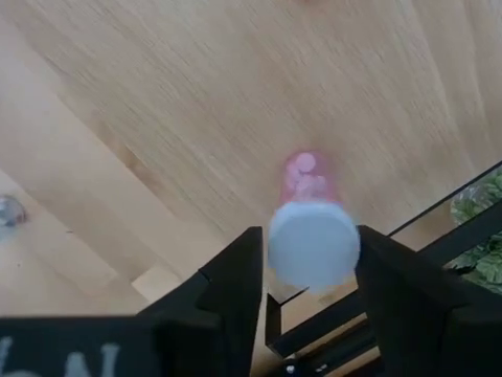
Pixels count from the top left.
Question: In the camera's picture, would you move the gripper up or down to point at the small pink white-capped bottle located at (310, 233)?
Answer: up

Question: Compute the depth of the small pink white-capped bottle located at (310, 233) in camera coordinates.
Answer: 9 cm

